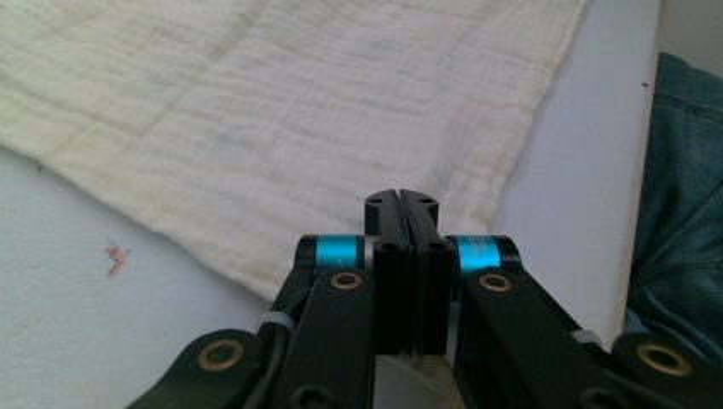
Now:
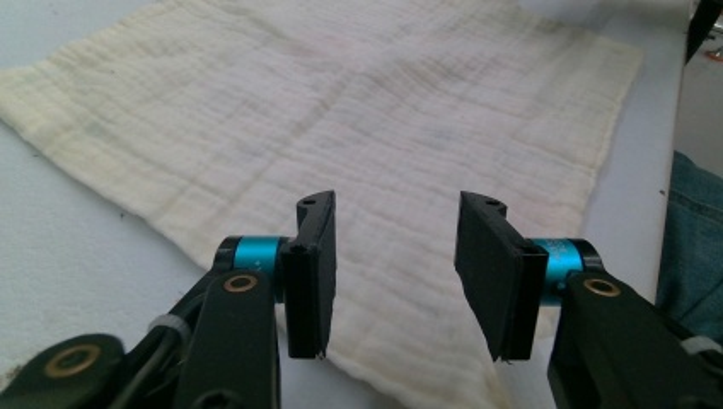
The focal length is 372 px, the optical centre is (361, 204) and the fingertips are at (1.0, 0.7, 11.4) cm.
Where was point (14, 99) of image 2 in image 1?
out of view
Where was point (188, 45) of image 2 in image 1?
out of view
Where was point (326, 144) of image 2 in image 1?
[247, 64]
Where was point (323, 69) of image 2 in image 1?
out of view
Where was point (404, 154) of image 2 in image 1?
[336, 68]
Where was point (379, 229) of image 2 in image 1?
[304, 147]
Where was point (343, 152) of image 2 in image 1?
[266, 72]
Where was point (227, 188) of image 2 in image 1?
[135, 122]
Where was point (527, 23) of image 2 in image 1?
out of view
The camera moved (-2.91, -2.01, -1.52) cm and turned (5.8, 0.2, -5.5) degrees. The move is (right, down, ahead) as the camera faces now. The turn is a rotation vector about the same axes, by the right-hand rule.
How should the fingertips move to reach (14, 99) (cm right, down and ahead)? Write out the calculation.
In image 1: out of view, so can't triangulate
Estimated depth ~ 19.2 cm
Right of the camera ~ -18.1 cm
Down from the camera ~ -5.5 cm
Offset = (right, down, depth) - fingertips = (-18.1, -5.5, 19.2) - (1.0, 0.7, 11.4) = (-19.1, -6.2, 7.8) cm
Between the fingers? no
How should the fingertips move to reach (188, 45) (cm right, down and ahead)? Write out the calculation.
In image 1: out of view, so can't triangulate
Estimated depth ~ 23.3 cm
Right of the camera ~ -11.0 cm
Down from the camera ~ -10.1 cm
Offset = (right, down, depth) - fingertips = (-11.0, -10.1, 23.3) - (1.0, 0.7, 11.4) = (-12.0, -10.8, 11.9) cm
Between the fingers? no
